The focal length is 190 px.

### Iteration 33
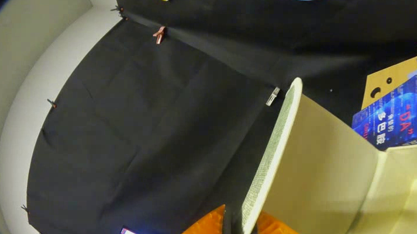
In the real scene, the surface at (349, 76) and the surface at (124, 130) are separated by forty-two inches, point to point.

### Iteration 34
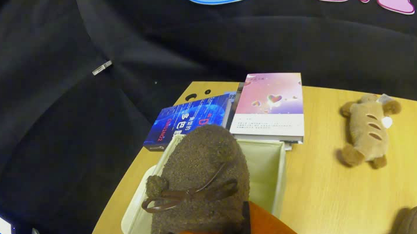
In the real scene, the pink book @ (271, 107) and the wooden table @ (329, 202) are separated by eleven inches, point to point.
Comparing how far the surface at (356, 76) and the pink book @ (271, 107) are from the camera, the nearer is the pink book @ (271, 107).
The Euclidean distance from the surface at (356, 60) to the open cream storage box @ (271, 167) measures twenty inches.

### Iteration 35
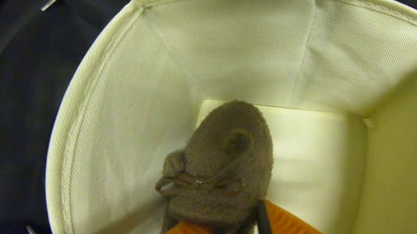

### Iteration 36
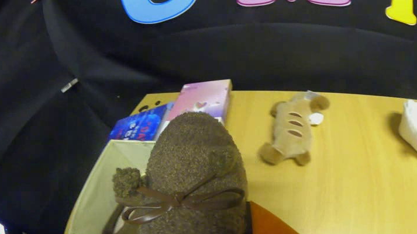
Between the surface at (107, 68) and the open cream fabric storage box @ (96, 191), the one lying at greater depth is the surface at (107, 68).
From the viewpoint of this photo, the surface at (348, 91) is twenty-three inches away.
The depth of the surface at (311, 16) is eighteen inches.
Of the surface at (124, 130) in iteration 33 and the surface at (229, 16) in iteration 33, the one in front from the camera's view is the surface at (229, 16) in iteration 33.
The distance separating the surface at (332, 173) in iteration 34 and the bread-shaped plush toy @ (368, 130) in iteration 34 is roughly five inches.
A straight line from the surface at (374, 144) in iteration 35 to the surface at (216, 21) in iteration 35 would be seven inches long.
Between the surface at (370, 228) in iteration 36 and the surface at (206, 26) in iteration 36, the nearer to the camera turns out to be the surface at (370, 228) in iteration 36.
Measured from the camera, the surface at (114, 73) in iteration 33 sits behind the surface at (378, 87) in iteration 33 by twenty inches.
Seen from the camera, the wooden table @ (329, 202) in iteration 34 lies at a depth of eleven inches.
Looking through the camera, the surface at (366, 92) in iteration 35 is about four inches away.
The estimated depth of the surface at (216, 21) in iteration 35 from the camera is four inches.
